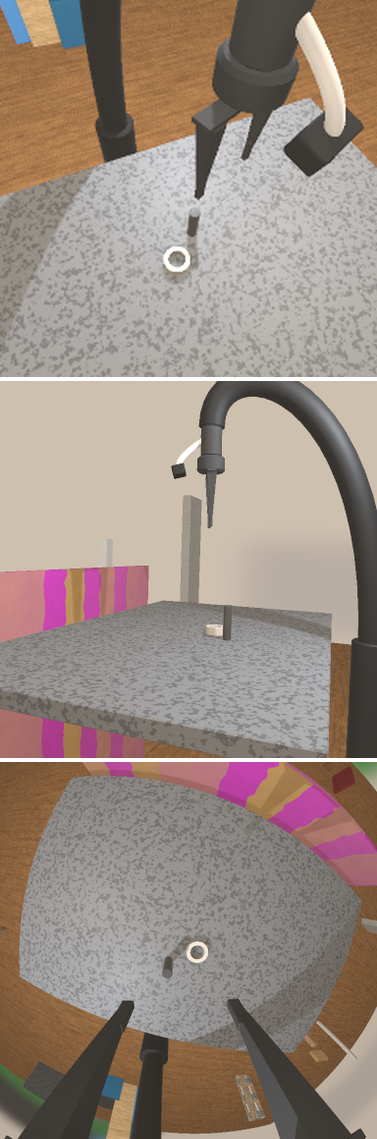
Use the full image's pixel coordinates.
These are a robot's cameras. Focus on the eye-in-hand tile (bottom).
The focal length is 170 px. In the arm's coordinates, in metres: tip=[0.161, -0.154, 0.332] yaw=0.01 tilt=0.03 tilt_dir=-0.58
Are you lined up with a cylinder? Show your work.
Cylinder: at (167, 968)
Spot straight below the gripper: (177, 939)
Offset right in the picture ≈ -0.019 m
Offset up in the picture ≈ -0.039 m
Picture right, in the arm's axes = (cos(yaw), sin(yaw)) = (cos(0.01), sin(0.01)) = (1.000, 0.010)
Picture up, in the arm's axes = (-sin(yaw), cos(yaw)) = (-0.010, 1.000)
Move = offset right × picture right + offset up × picture up = -0.019 × (1.000, 0.010) + (-0.039) × (-0.010, 1.000) = (-0.019, -0.039) m
Target = tip + move = (0.161, -0.154) + (-0.019, -0.039) = (0.142, -0.193) m
Distance to move = √((-0.019)² + (-0.039)²) = 0.043 m
Lined up (within 0.02 m)? 0.043 ≥ 0.02, so no
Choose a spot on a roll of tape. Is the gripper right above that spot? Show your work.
Roll of tape: at (201, 956)
Spot straight below the gripper: (177, 939)
Offset right in the picture ≈ 0.055 m
Offset up in the picture ≈ -0.038 m
Picture right, in the arm's axes = (cos(yaw), sin(yaw)) = (cos(0.01), sin(0.01)) = (1.000, 0.010)
Picture up, in the arm's axes = (-sin(yaw), cos(yaw)) = (-0.010, 1.000)
Move = offset right × picture right + offset up × picture up = 0.055 × (1.000, 0.010) + (-0.038) × (-0.010, 1.000) = (0.055, -0.037) m
Target = tip + move = (0.161, -0.154) + (0.055, -0.037) = (0.216, -0.191) m
Distance to move = √(0.055² + (-0.037)²) = 0.066 m
Lined up (within 0.02 m)? 0.066 ≥ 0.02, so no
